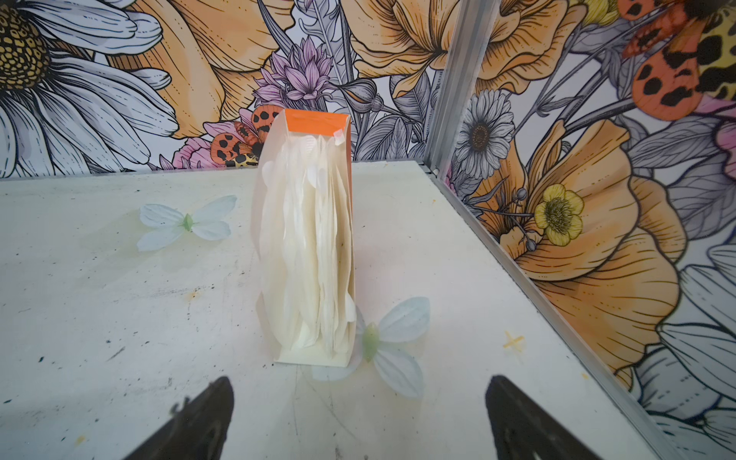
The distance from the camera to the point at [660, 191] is 0.213 m.
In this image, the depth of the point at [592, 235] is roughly 0.265 m.
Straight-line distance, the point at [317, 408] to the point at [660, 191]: 0.316 m.
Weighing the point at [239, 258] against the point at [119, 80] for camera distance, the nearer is the point at [239, 258].
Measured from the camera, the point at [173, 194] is 0.330 m away.
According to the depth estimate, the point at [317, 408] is 0.175 m from the camera.
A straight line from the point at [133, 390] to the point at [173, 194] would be 0.234 m long.
